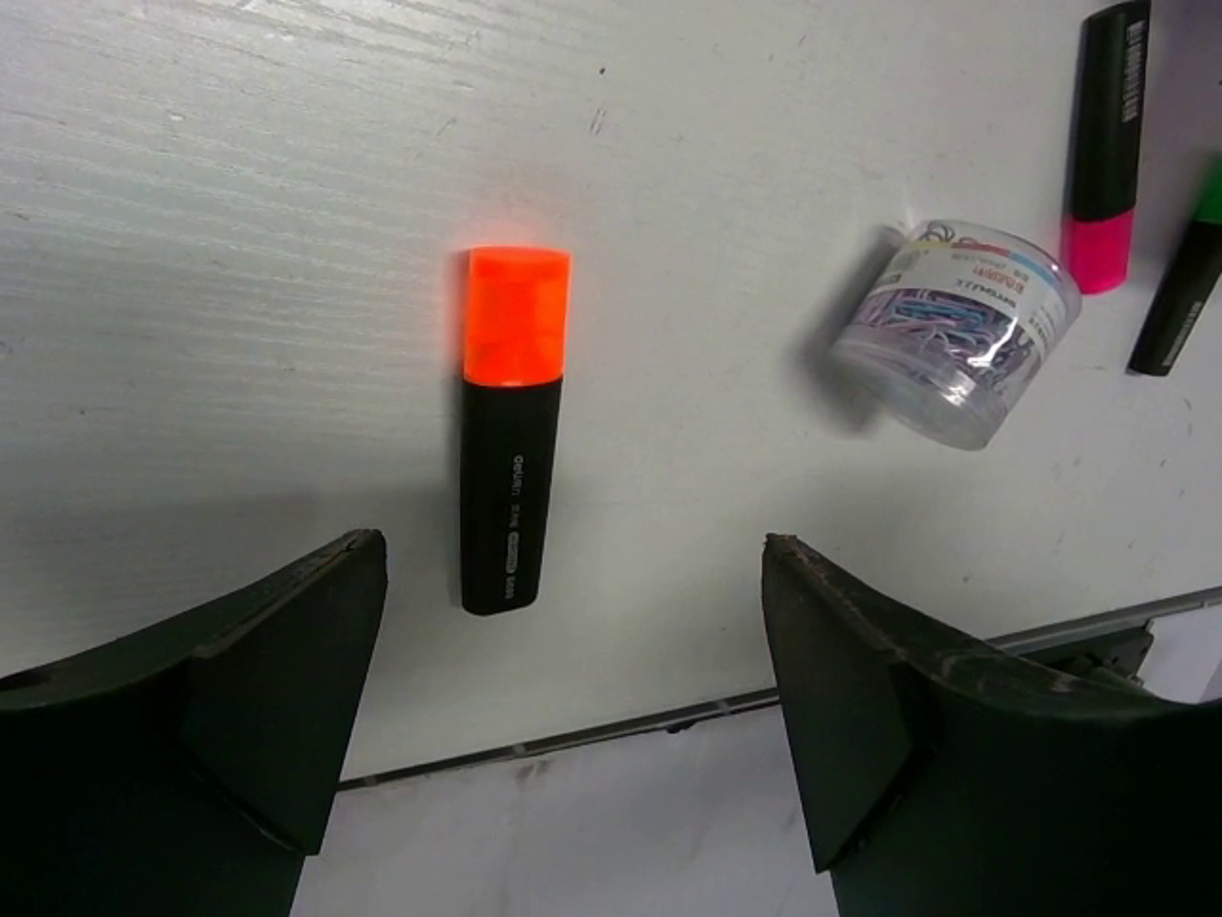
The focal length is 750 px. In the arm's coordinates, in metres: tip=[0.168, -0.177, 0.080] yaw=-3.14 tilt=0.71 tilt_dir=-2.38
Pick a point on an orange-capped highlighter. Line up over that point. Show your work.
Orange-capped highlighter: at (516, 285)
Going straight down, the gripper lands at: (443, 438)
Offset right in the image: about 0.016 m
Offset up in the image: about 0.041 m
Image right, in the arm's axes = (cos(yaw), sin(yaw)) = (cos(-3.14), sin(-3.14)) = (-1.000, -0.002)
Image up, in the arm's axes = (-sin(yaw), cos(yaw)) = (0.002, -1.000)
Move = offset right * image right + offset up * image up = 0.016 * (-1.000, -0.002) + 0.041 * (0.002, -1.000) = (-0.016, -0.041) m
Goal = tip + move = (0.168, -0.177) + (-0.016, -0.041) = (0.152, -0.218) m
Length of the move = sqrt((-0.016)^2 + (-0.041)^2) = 0.044 m
Lined up to begin with (within 0.02 m)? 0.044 >= 0.02, so no
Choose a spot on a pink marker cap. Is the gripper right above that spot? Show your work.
Pink marker cap: at (1093, 247)
Going straight down, the gripper lands at: (443, 438)
Offset right in the image: about 0.270 m
Offset up in the image: about 0.033 m
Image right, in the arm's axes = (cos(yaw), sin(yaw)) = (cos(-3.14), sin(-3.14)) = (-1.000, -0.002)
Image up, in the arm's axes = (-sin(yaw), cos(yaw)) = (0.002, -1.000)
Move = offset right * image right + offset up * image up = 0.270 * (-1.000, -0.002) + 0.033 * (0.002, -1.000) = (-0.270, -0.034) m
Goal = tip + move = (0.168, -0.177) + (-0.270, -0.034) = (-0.102, -0.211) m
Length of the move = sqrt((-0.270)^2 + (-0.034)^2) = 0.272 m
Lined up (within 0.02 m)? 0.272 >= 0.02, so no
